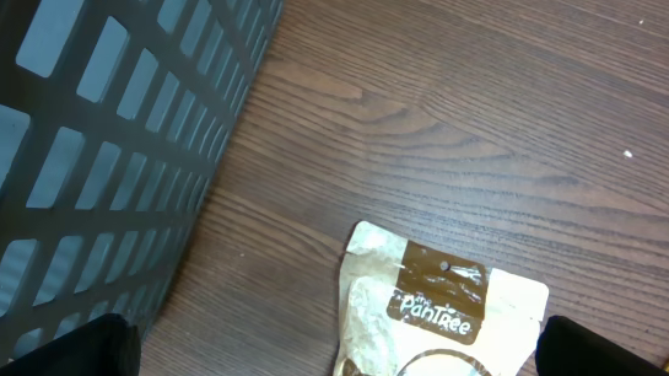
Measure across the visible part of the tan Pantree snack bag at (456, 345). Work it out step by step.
Physical size ≈ 14.3 cm
Edges: (339, 318), (523, 361)
Apparent size = √((523 − 339)² + (361 − 318)²) = 189 px
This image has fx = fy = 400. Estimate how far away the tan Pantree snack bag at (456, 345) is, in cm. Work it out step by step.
Distance = focal length × physical size / apparent size = 400 × 14.3 / 189 = 30.3 cm
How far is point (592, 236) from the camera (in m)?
0.315
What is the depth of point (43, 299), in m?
0.155
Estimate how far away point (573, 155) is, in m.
0.320
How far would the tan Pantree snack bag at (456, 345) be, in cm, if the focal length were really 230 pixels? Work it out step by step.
Distance = focal length × physical size / apparent size = 230 × 14.3 / 189 = 17.4 cm
